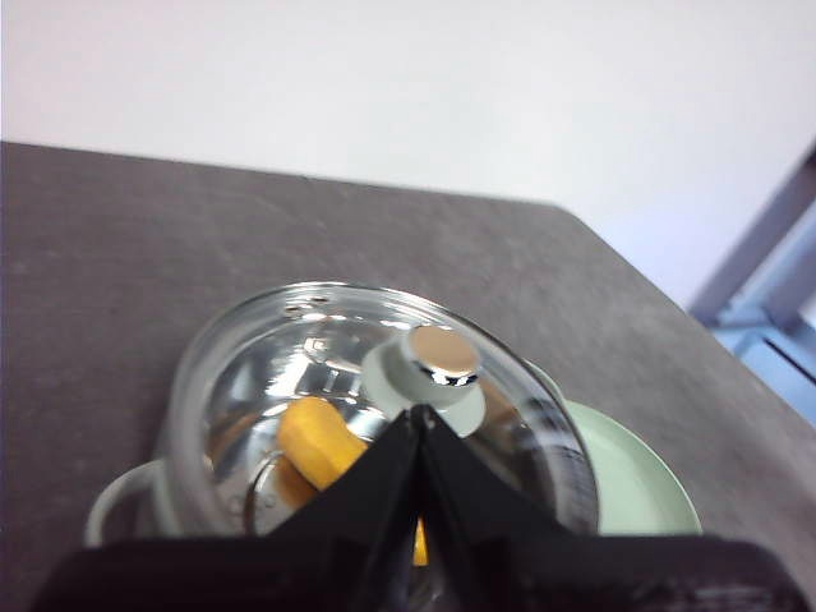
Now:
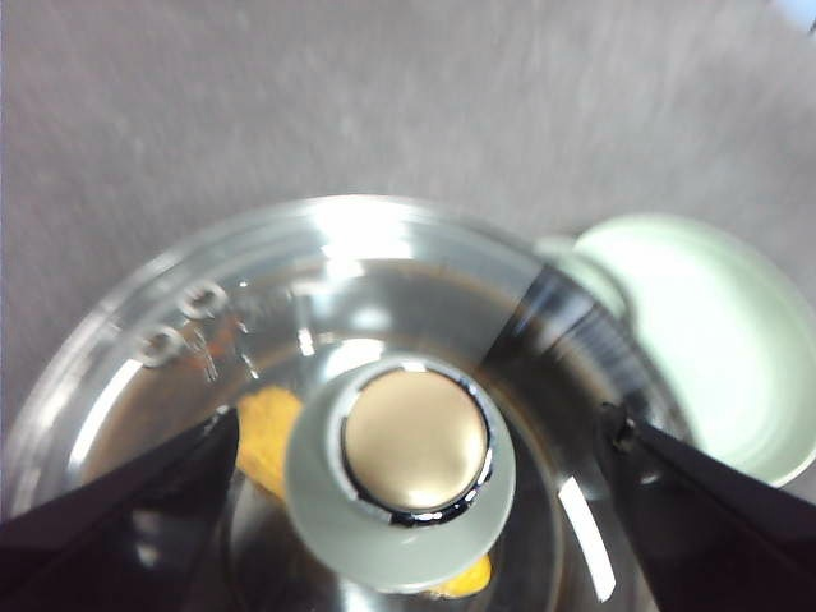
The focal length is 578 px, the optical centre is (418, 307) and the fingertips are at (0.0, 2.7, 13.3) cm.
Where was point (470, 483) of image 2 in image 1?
[464, 374]
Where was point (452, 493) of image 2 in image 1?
[455, 374]
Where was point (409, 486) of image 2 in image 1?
[435, 365]
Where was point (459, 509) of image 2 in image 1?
[457, 382]
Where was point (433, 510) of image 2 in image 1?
[444, 376]
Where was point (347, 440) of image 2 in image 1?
[411, 339]
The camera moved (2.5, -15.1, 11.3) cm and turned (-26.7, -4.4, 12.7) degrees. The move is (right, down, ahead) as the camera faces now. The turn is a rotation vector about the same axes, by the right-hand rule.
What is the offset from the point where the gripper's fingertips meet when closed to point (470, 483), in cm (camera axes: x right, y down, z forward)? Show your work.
Same point in image 1: (464, 374)
Lens distortion: small
With the camera's turn undone = (464, 374) rotated by (26.7, 4.4, -12.7) degrees = (497, 79)
Disparity in y = 79 - 483 = -404 px
Pixels from centre = 79 - 307 = -228 px
Depth = (focal length × move down - pixels from centre × move ahead) / disparity = (578 × (-15.1) - (-228) × 11.3) / (-404) = (-8727.8 - (-2576.4)) / (-404) = -6151.4 / (-404) = 15.2 cm
Right of the camera = (x - centre x) × depth / focal length = (470 - 418) × 15.2 / 578 = 1.4 cm
Down from the camera = (y - centre y) × depth / focal length = (483 - 307) × 15.2 / 578 = 4.6 cm
From the fingertips = (right, down, depth) - fingertips = (1.4, 4.6, 15.2) - (0.0, 2.7, 13.3) = (1.4, 1.9, 1.9) cm
Between the fingers? no
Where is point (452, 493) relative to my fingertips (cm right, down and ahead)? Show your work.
Same point in image 1: (455, 374)
Lens distortion: small
With the camera's turn undone = (455, 374) rotated by (26.7, 4.4, -12.7) degrees = (487, 81)
Disparity in y = 81 - 493 = -412 px
Pixels from centre = 81 - 307 = -226 px
Depth = (focal length × move down - pixels from centre × move ahead) / disparity = (578 × (-15.1) - (-226) × 11.3) / (-412) = (-8727.8 - (-2553.8)) / (-412) = -6174 / (-412) = 15.0 cm
Right of the camera = (x - centre x) × depth / focal length = (452 - 418) × 15.0 / 578 = 0.9 cm
Down from the camera = (y - centre y) × depth / focal length = (493 - 307) × 15.0 / 578 = 4.8 cm
From the fingertips = (right, down, depth) - fingertips = (0.9, 4.8, 15.0) - (0.0, 2.7, 13.3) = (0.9, 2.1, 1.7) cm
Between the fingers? no
